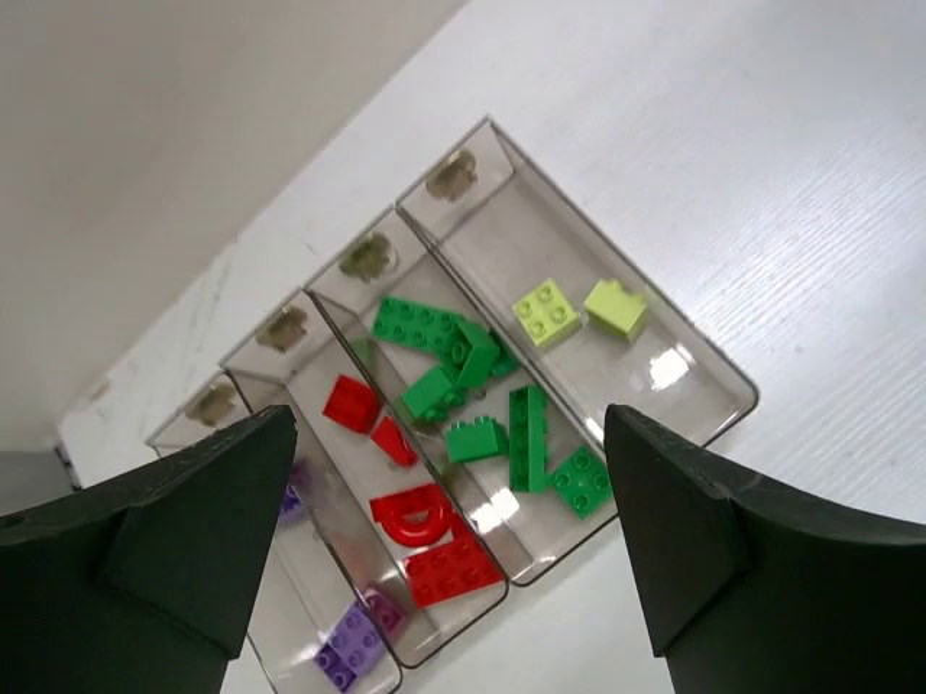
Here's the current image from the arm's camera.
Q1. Shifting my gaze from the purple brick at [326, 658] to the small green lego at [544, 314] in this shot, do my eyes move left or right?
A1. right

Q2. If I tell you to grab whichever is farther right in the image, which do you take, the purple brick at [326, 658] or the small green lego at [544, 314]?
A2. the small green lego

Q3. To close the sideways distance to the green brick at [525, 401], should the arm shift left or right as seen by the wrist camera?
A3. right

